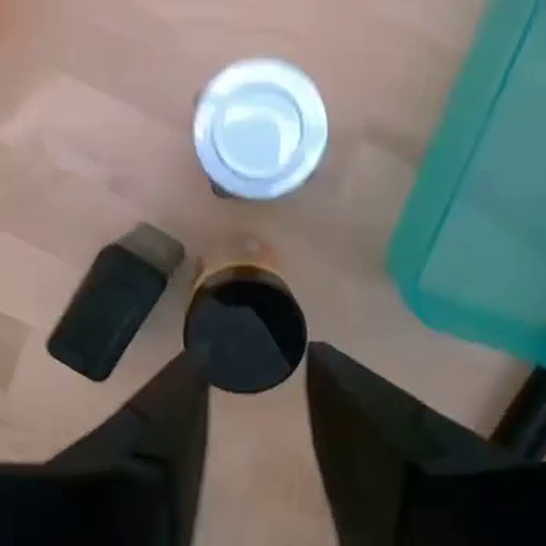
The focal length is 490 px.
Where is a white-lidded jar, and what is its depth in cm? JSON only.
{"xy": [260, 114], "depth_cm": 15.9}
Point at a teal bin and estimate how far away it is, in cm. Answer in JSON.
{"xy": [543, 241], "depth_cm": 27.0}
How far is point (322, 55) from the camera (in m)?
0.25
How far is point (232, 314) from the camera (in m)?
0.17
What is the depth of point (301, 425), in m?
0.30
